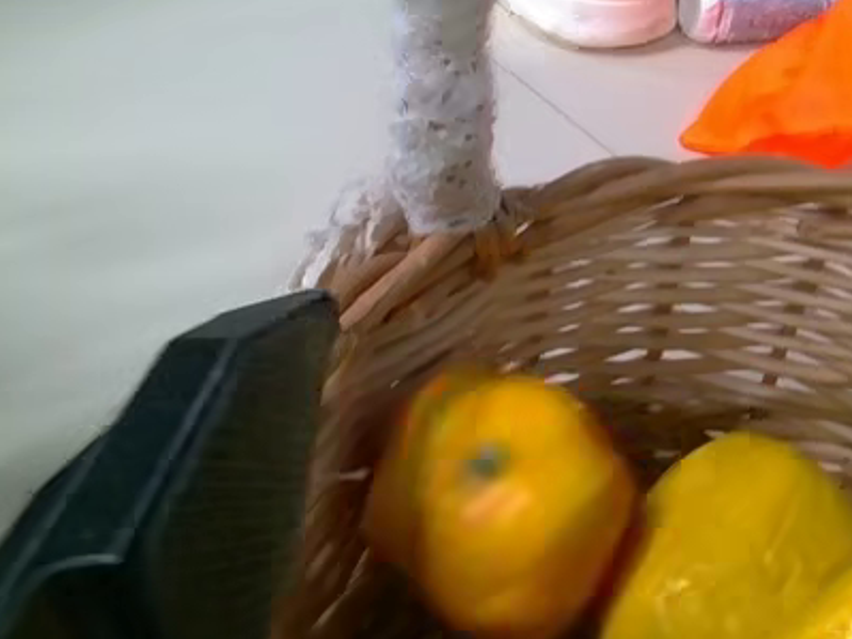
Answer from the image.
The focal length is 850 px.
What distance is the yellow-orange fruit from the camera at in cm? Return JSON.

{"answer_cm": 15.5}

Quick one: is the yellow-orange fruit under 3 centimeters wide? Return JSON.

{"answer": false}

